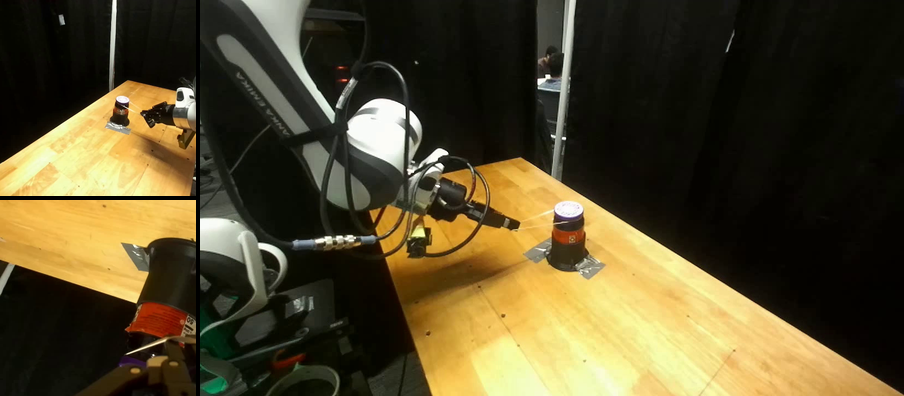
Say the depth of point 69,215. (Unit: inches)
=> approximately 13.0 inches
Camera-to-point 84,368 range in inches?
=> approximately 31.9 inches
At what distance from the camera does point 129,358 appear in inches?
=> approximately 10.4 inches
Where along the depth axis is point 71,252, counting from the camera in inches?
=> approximately 17.6 inches
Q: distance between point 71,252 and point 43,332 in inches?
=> approximately 20.2 inches
